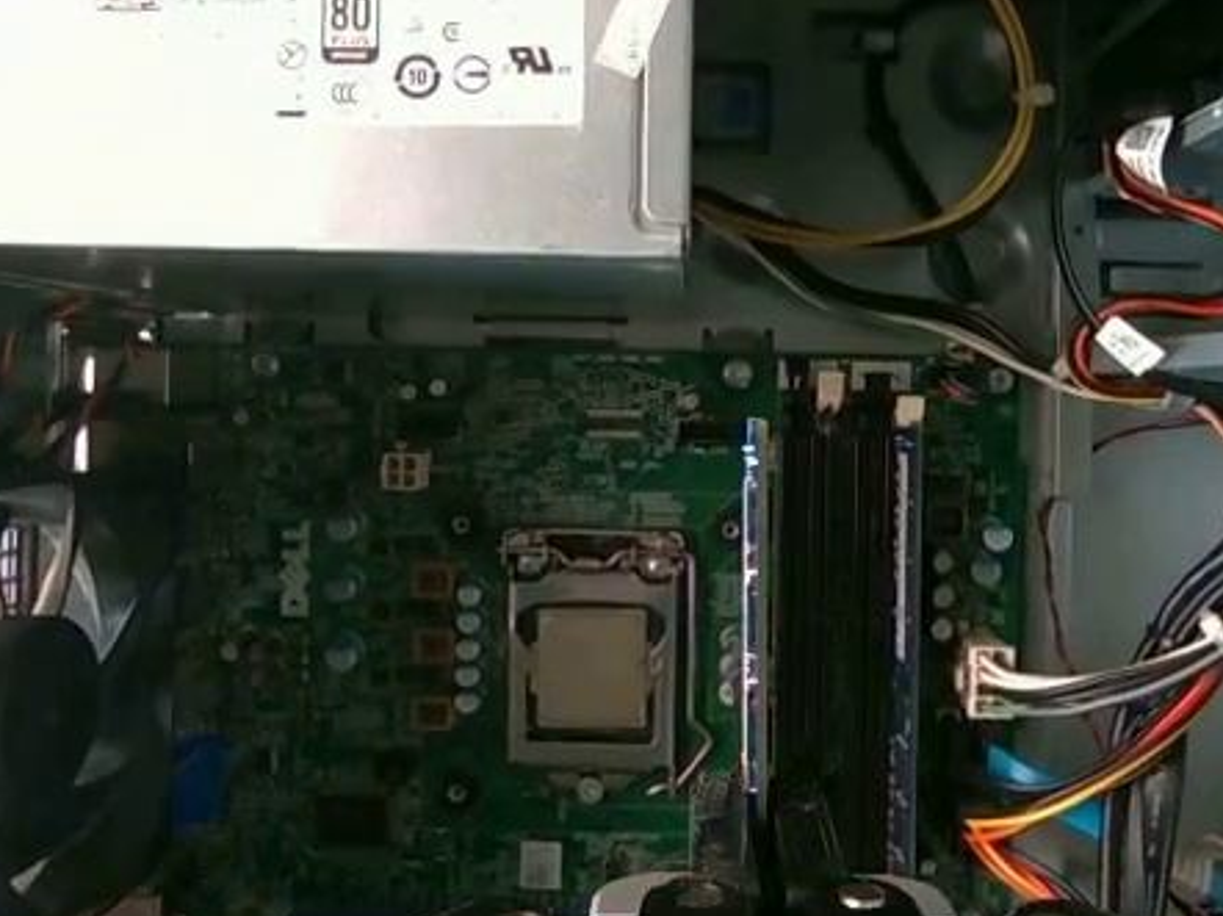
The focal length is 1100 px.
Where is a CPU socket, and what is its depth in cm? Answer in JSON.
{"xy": [599, 599], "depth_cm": 30.0}
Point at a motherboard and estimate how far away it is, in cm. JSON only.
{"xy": [477, 660], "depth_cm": 30.2}
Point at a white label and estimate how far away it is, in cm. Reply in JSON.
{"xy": [635, 17], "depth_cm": 16.4}
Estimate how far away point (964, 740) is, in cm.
28.6
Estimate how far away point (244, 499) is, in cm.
30.5
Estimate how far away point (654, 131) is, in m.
0.164
